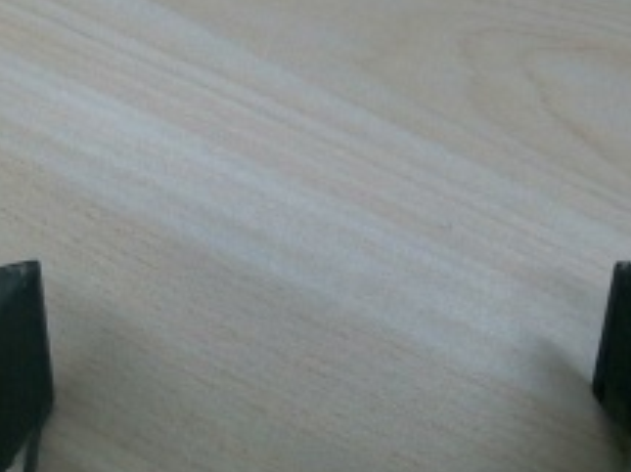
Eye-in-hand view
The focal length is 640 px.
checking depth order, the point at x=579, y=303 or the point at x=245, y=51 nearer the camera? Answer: the point at x=579, y=303
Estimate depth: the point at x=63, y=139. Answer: 12.1 cm
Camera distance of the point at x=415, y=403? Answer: 10.1 cm
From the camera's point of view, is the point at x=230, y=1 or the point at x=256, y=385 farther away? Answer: the point at x=230, y=1
